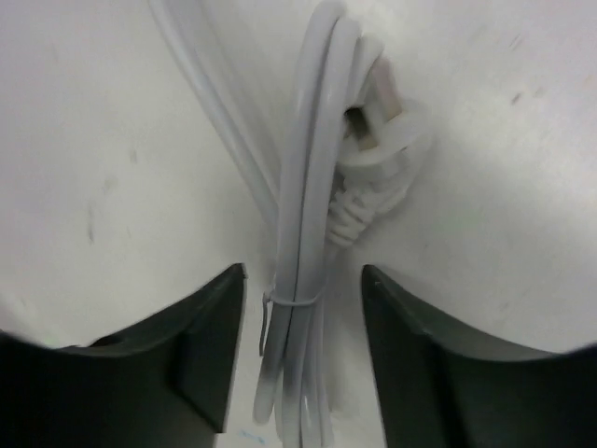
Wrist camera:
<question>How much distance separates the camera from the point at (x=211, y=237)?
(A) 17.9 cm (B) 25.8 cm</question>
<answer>A</answer>
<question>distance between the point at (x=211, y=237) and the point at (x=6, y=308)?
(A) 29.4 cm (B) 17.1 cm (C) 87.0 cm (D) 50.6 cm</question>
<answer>B</answer>
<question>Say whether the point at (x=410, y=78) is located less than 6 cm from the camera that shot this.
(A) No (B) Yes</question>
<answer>A</answer>
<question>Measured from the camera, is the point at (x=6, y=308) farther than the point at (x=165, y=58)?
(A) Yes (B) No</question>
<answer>A</answer>
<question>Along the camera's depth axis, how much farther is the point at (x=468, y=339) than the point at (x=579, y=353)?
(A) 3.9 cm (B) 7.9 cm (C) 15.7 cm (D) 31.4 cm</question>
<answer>A</answer>
